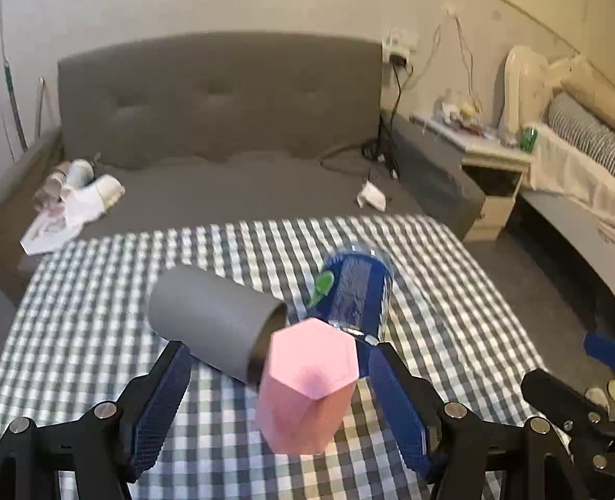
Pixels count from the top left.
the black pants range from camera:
not in view
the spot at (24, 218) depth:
64 cm
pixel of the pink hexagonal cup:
(309, 400)
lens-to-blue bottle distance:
24 cm
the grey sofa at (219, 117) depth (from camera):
96 cm
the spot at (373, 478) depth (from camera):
19 cm
